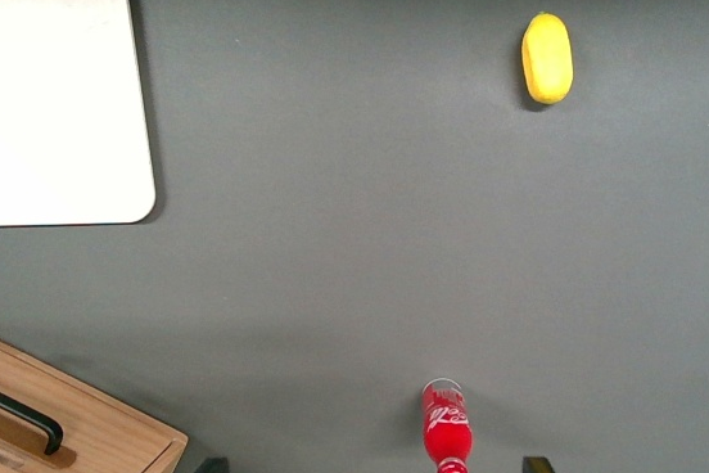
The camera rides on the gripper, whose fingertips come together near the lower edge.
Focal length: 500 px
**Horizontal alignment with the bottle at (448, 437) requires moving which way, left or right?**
Right, as far as I can tell.

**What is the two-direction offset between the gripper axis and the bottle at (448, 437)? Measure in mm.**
The gripper should go 56 millimetres to the right and 130 millimetres down.

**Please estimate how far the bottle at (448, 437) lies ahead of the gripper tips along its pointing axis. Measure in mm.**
Around 328 millimetres to go.

